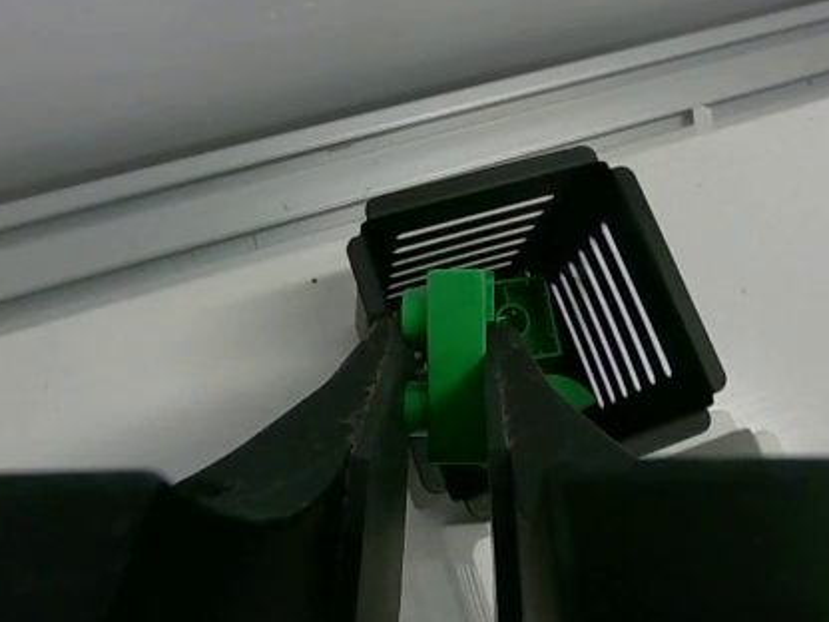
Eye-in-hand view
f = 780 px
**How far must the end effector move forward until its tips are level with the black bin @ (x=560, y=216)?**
9.0 centimeters

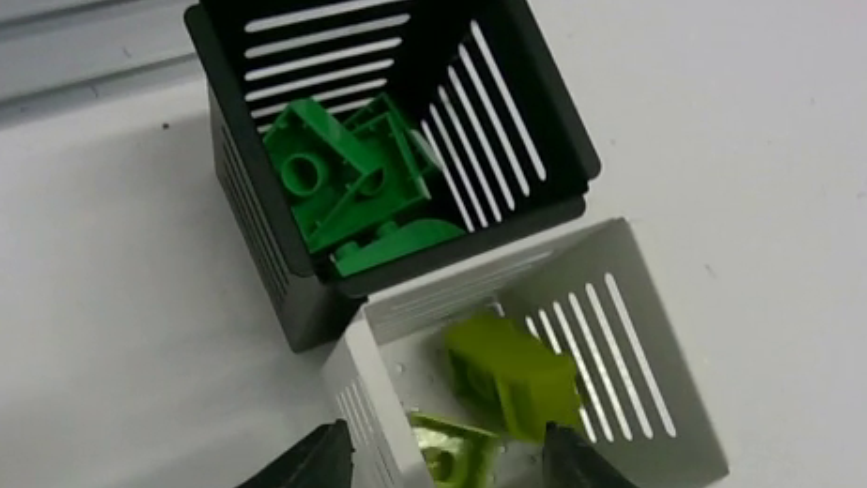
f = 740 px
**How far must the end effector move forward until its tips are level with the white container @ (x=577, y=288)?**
7.9 centimeters

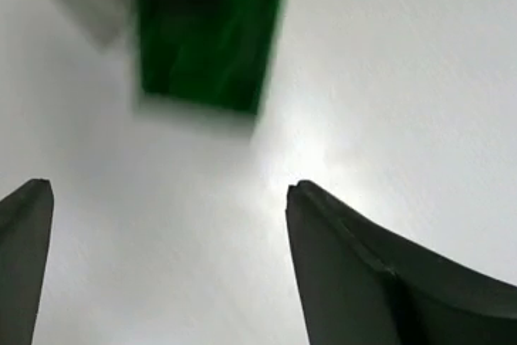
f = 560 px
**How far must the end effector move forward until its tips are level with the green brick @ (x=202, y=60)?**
1.2 centimeters

